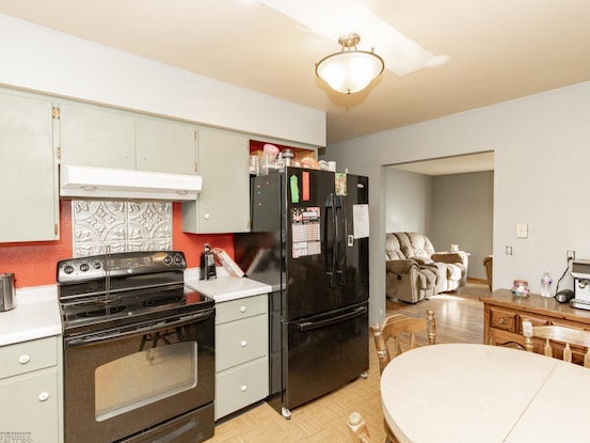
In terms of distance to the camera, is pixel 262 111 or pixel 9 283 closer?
pixel 9 283

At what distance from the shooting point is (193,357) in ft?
6.87

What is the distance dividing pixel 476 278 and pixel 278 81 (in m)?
6.74

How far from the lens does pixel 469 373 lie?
4.49 feet

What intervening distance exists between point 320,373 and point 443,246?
6.22 metres

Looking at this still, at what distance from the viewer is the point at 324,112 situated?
3.17 metres

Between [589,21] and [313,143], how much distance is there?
2040 mm

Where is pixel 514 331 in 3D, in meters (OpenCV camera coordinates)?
(1.65, 0.83, 2.35)

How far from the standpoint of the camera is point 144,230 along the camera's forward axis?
2.51 meters

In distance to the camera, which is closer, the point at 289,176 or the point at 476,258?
the point at 289,176

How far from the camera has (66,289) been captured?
6.85ft

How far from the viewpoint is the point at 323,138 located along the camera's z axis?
3.18 m

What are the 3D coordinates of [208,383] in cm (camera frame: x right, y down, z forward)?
(-56, 105, 213)

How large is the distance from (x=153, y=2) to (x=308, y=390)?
2.61 meters

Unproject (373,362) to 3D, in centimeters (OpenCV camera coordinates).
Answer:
(79, 140, 318)

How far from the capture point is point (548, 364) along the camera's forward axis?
1426mm

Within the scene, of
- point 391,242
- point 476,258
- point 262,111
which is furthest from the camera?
point 476,258

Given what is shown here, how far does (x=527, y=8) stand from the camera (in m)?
1.53

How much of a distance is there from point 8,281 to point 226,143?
62.2 inches

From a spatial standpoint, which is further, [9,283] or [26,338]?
[9,283]

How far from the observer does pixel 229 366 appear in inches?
90.2

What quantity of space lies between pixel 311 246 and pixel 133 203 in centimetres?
135

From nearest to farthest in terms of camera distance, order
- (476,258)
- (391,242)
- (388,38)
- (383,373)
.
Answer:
(383,373), (388,38), (391,242), (476,258)
